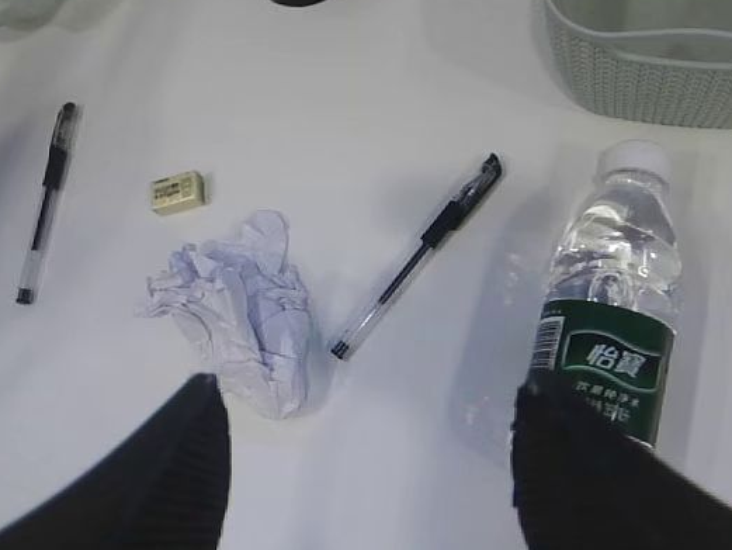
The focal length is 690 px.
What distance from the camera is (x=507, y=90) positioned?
42.6 centimetres

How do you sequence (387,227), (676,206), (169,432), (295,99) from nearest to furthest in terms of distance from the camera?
(169,432), (676,206), (387,227), (295,99)

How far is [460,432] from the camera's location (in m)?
0.365

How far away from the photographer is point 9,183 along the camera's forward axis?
505 mm

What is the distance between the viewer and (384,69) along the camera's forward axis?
1.492 ft

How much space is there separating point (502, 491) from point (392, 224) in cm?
16.2

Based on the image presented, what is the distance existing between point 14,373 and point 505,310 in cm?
31.1

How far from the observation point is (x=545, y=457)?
102 millimetres

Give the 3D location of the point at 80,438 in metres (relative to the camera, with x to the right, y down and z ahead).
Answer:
(-0.170, 0.097, 0.421)

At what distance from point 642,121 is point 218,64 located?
0.952 feet

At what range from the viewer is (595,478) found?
0.084 m

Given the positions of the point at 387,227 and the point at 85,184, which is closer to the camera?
the point at 387,227

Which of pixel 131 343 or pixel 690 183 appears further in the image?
pixel 131 343

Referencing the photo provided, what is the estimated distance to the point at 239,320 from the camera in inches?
14.08

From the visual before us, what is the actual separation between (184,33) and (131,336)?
0.762 feet

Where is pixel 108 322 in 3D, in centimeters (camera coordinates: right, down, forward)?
(-16.3, 3.0, 44.2)

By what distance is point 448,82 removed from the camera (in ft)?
1.439

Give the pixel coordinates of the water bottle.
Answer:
(609, 317)
